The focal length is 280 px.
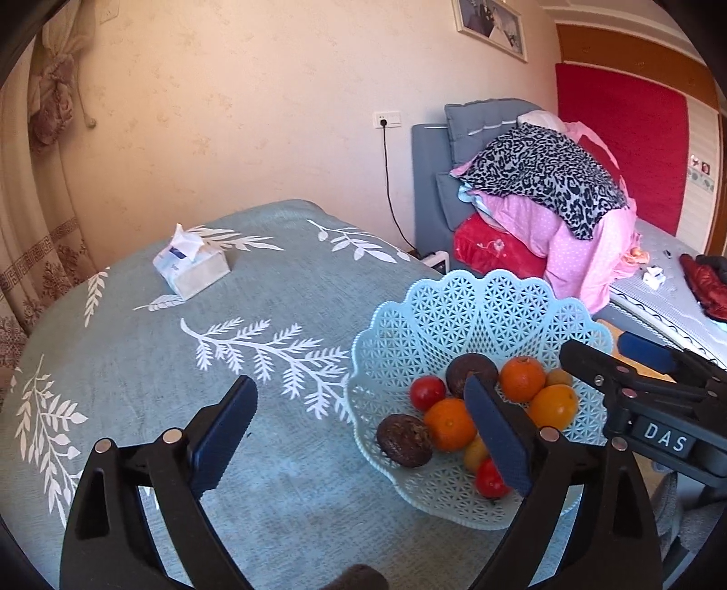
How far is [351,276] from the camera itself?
14.19 inches

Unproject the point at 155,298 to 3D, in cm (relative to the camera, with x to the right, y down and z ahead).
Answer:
(-33.1, -0.2, 36.3)

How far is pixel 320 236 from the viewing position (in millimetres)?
472

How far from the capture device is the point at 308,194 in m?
1.246

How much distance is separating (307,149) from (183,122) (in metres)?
0.583

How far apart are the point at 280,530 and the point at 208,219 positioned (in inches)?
46.59

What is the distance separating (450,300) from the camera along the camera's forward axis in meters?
0.253

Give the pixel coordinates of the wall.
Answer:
(273, 114)

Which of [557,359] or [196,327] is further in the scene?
[196,327]

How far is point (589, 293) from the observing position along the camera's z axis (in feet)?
2.770

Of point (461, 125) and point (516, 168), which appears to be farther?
point (461, 125)

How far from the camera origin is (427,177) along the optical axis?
4.714ft

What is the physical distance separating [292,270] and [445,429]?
0.300 m

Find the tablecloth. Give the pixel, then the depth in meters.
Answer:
(273,454), 0.186 meters

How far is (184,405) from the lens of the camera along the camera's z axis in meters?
0.218

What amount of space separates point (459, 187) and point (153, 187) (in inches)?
57.18

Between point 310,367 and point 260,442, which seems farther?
point 310,367

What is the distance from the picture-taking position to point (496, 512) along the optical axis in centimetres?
11.2

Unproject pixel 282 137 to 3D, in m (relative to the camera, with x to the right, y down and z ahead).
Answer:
(-0.342, -0.712, 1.045)
